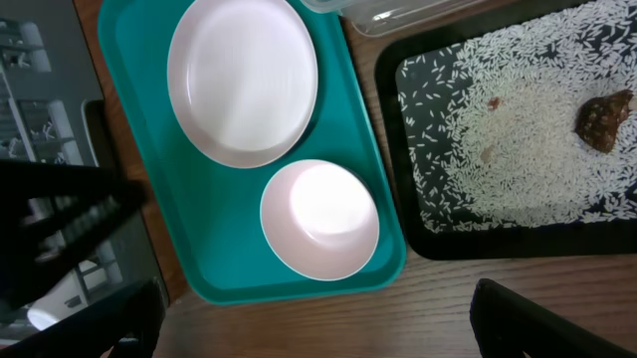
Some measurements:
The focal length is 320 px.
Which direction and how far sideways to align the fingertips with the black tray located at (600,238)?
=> 22.5 cm right
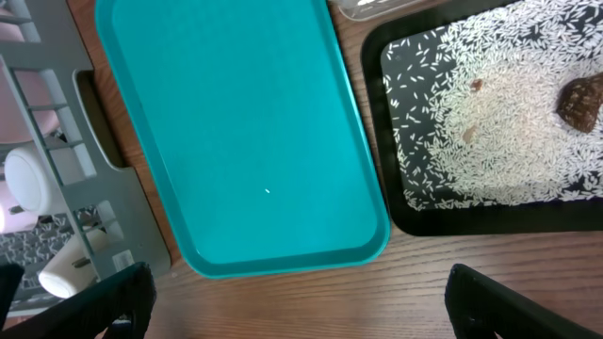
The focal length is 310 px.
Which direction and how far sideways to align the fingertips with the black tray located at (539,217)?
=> 20.6 cm right
